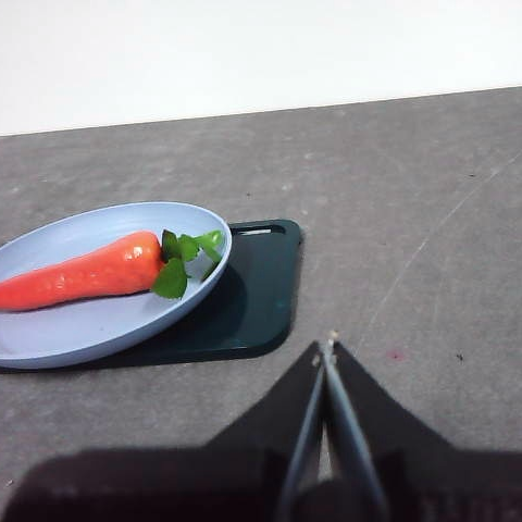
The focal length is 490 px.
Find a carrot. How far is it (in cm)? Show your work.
Pixel: (124, 266)
Edge pixels: (3, 310), (161, 254)
Size in the image = √((161 − 3)² + (310 − 254)²) = 168 px
Physical size ≈ 12.0 cm
Distance from the camera = focal length × physical size / size in the image = 490 × 12.0 / 168 = 35.0 cm
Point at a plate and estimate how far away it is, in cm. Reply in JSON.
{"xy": [66, 334], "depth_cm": 33.8}
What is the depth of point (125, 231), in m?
0.434
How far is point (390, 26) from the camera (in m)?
0.690
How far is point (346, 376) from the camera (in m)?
0.106
